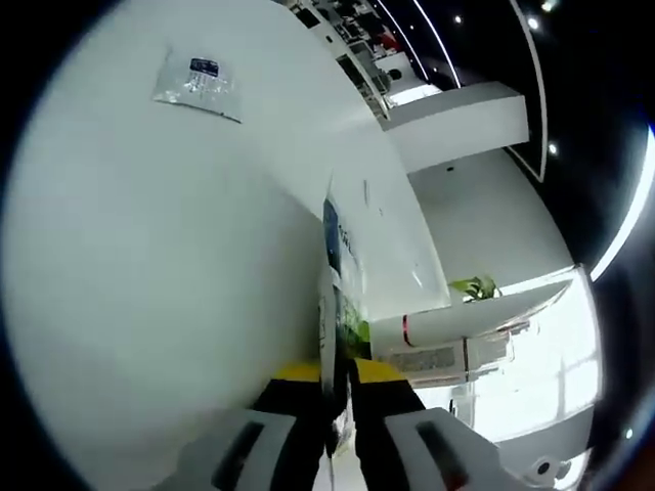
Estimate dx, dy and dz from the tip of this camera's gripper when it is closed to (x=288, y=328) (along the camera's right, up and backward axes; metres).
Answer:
(-0.024, 0.013, 0.015)

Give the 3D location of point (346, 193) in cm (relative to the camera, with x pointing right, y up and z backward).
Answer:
(1.0, 7.0, -22.4)

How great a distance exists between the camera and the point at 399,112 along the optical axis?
2094 mm

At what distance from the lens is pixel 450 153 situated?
212.8cm

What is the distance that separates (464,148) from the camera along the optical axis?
2017 millimetres

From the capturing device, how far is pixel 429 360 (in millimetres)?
141

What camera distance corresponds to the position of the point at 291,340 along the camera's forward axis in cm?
10.9

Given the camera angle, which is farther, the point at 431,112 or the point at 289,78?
the point at 431,112

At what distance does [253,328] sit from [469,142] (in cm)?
281.0

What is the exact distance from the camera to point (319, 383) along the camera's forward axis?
3.19 inches

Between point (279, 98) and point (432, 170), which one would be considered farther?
point (432, 170)

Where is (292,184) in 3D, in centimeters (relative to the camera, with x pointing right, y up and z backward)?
(-3.2, 5.3, -14.5)

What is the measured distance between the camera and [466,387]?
0.823 metres

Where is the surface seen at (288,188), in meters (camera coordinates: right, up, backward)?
(-0.033, 0.048, -0.139)

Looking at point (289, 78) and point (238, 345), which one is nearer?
point (238, 345)

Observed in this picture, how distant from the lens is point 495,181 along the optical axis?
2.338 metres

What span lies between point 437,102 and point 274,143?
8.856 ft

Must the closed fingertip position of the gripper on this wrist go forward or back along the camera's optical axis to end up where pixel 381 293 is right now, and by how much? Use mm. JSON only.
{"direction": "forward", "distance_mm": 112}

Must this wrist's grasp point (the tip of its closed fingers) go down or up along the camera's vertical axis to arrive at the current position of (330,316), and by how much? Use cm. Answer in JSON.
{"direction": "up", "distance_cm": 2.5}

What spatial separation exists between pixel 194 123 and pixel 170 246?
70 mm

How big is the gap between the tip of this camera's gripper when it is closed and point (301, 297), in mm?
34

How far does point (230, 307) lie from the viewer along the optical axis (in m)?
0.084

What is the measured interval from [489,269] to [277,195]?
2.620 meters

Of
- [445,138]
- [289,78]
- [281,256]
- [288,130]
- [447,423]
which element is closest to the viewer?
[447,423]

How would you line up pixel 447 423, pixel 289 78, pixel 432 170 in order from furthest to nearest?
1. pixel 432 170
2. pixel 289 78
3. pixel 447 423

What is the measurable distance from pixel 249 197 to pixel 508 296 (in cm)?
18.6

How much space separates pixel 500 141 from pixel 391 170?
252.9 centimetres
